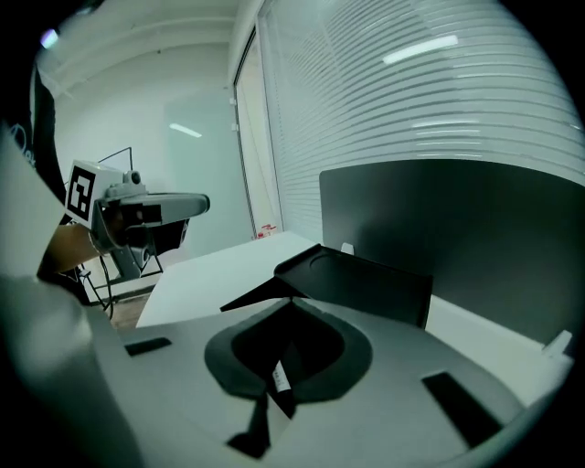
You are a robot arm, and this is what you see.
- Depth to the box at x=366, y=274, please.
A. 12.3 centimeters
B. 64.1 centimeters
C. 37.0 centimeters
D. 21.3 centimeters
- D.
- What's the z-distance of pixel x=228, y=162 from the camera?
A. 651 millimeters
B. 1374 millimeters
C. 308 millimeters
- B.
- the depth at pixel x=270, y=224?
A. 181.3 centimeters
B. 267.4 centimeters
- A.
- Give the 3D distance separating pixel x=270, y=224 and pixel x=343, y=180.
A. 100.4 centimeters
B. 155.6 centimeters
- B.
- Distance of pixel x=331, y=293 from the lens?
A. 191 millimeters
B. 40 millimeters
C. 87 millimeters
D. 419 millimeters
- A.
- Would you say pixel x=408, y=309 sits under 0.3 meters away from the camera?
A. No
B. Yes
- B.
